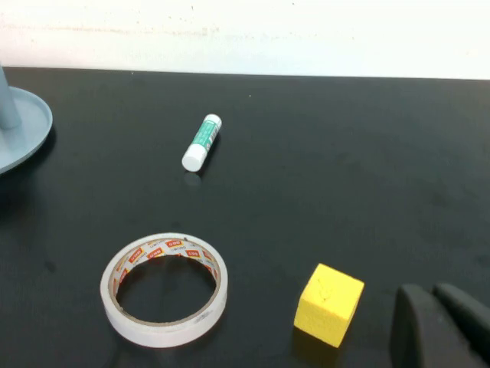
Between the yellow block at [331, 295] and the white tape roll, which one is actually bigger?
the white tape roll

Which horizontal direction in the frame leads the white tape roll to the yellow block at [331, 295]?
right

